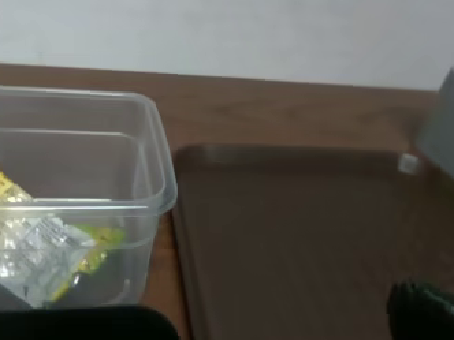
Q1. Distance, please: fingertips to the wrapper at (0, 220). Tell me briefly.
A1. Roughly 15.6 centimetres.

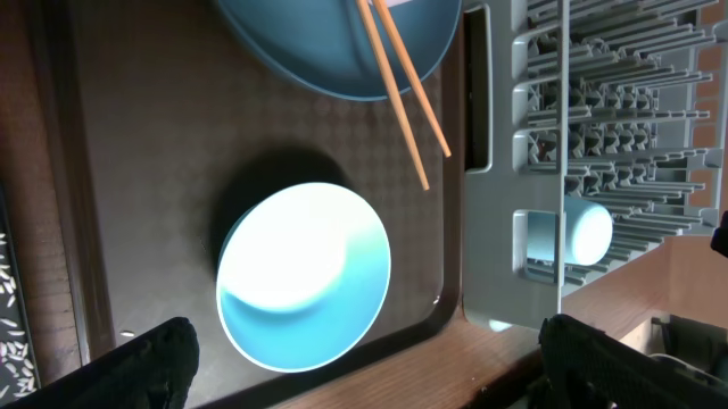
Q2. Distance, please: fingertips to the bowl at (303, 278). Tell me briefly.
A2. Roughly 18.6 centimetres.

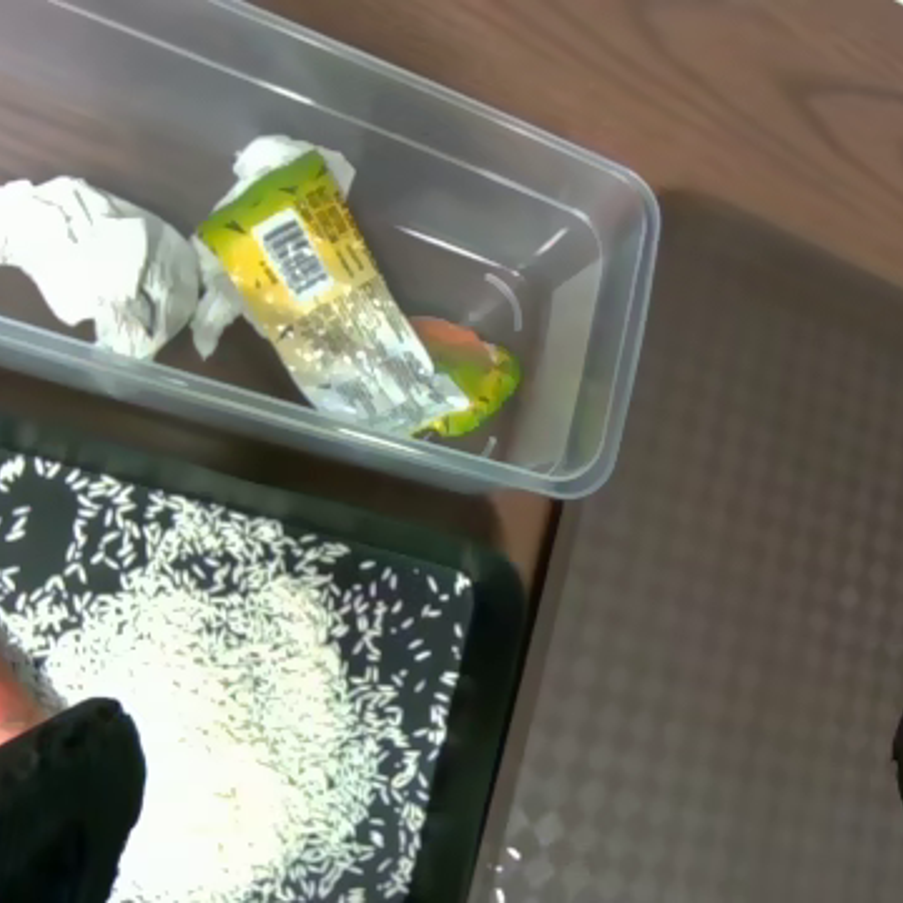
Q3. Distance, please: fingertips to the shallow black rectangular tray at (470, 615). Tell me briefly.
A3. Roughly 27.5 centimetres.

